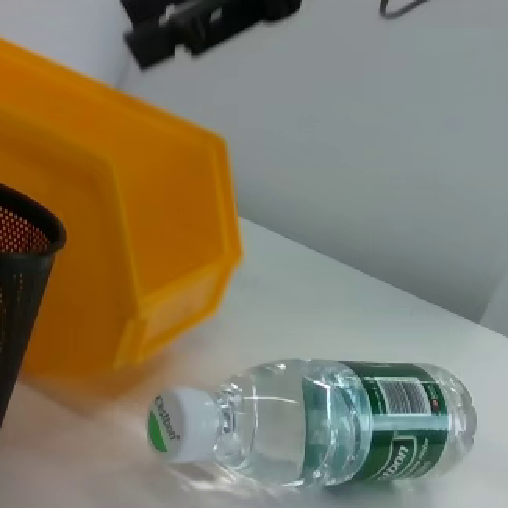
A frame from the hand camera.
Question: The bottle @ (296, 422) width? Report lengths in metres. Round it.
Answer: 0.06 metres

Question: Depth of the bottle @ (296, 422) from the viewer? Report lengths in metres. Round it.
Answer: 0.43 metres

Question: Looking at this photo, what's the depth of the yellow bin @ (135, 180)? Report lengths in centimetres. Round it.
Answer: 55 centimetres

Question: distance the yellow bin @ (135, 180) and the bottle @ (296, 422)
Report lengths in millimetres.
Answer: 193 millimetres

